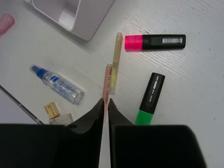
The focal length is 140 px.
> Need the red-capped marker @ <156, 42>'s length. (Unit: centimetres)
about 10.3 centimetres
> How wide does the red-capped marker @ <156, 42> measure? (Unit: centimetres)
about 2.6 centimetres
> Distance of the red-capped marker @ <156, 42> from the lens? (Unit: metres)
about 0.239 metres
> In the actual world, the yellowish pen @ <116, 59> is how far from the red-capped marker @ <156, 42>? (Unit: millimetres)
about 78 millimetres
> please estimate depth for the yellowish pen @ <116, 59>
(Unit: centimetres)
about 26.5 centimetres
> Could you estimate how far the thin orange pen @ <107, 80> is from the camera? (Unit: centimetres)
about 27.2 centimetres
